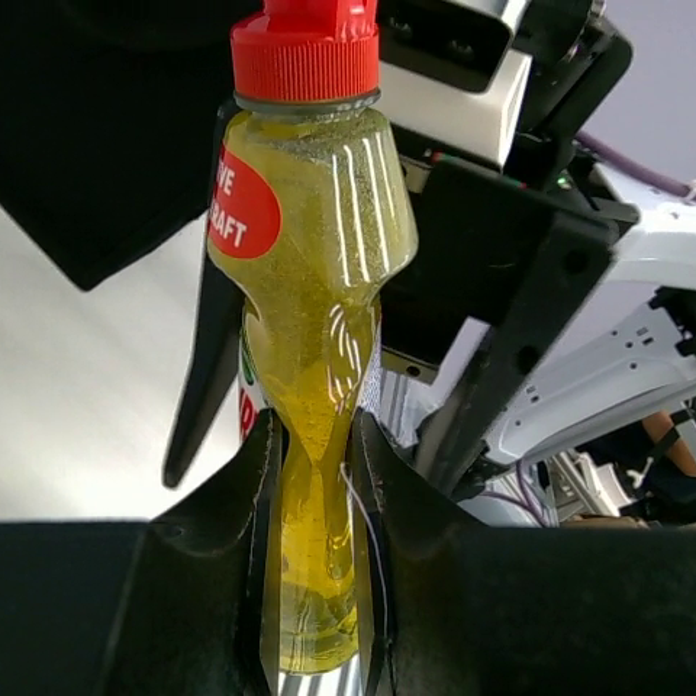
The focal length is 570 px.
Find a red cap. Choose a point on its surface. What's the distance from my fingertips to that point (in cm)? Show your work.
Where the fingertips would meet: pixel (324, 427), depth ≈ 14.9 cm
Red cap: pixel (305, 50), depth ≈ 10.1 cm
Ahead = object depth − fingertip depth = 10.1 − 14.9 = -4.8 cm
Right of the fingertips ≈ -0.3 cm
Down from the fingertips ≈ -7.4 cm
Total distance = √(ahead² + right² + down²) = √((-4.8)² + (-0.3)² + (-7.4)²) = 8.8 cm
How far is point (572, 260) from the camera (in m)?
0.17
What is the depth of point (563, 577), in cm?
3.2
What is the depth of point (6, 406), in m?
0.34
